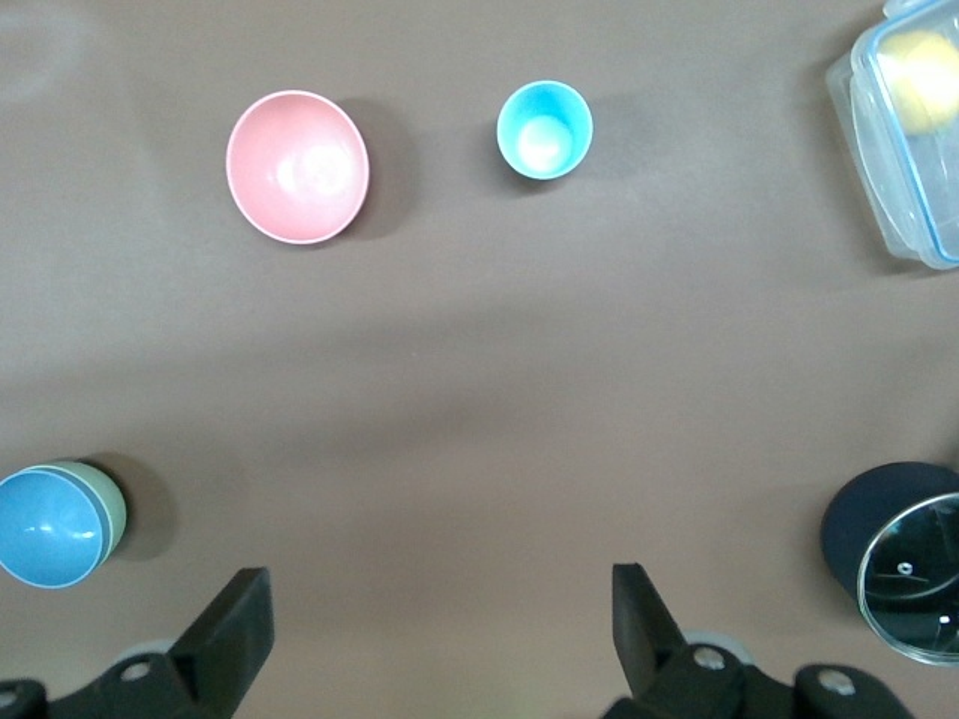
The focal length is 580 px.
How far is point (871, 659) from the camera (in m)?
0.623
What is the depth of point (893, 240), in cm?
51.4
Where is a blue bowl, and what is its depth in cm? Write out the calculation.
Location: (544, 126)
Endpoints: (498, 130), (592, 130)
Size in the image = 592 − 498 = 94 px
Physical size ≈ 8.0 cm
Distance = focal length × physical size ÷ size in the image = 580 × 8.0 ÷ 94 = 49.4 cm
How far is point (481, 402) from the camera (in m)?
0.608
